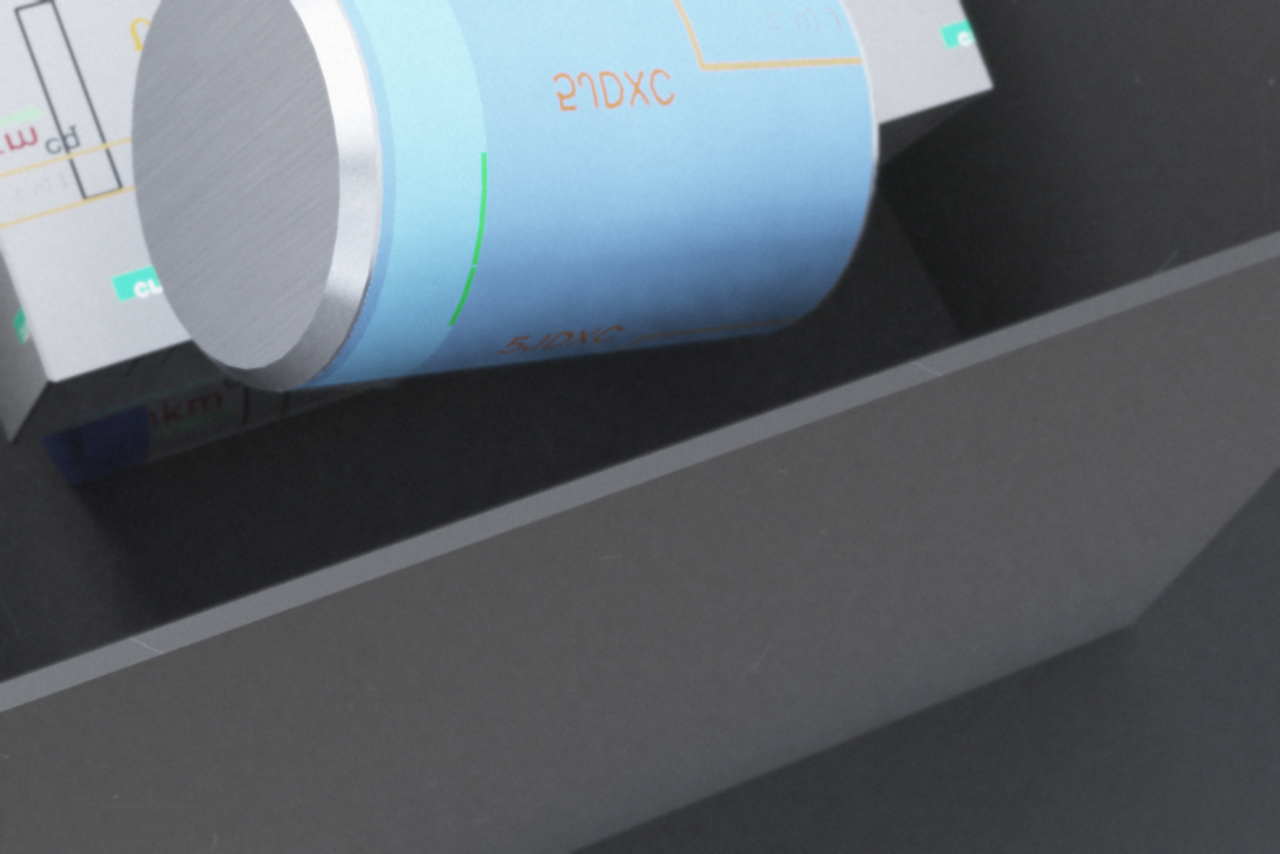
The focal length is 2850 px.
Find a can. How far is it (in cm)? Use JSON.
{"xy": [494, 176], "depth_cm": 44.3}
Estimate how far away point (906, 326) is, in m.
0.720
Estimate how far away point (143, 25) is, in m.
0.529
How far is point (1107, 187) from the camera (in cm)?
63.9
